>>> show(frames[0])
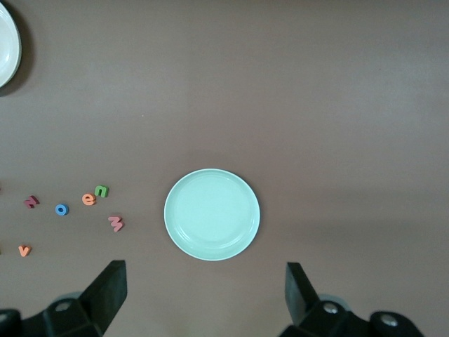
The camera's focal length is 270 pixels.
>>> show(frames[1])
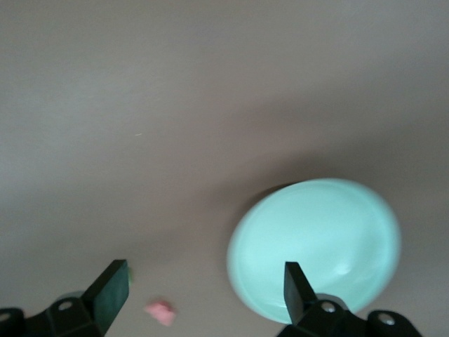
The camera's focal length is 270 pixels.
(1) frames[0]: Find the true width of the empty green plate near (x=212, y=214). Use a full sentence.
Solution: Width-wise, the empty green plate near (x=212, y=214) comes in at 19.9 cm.
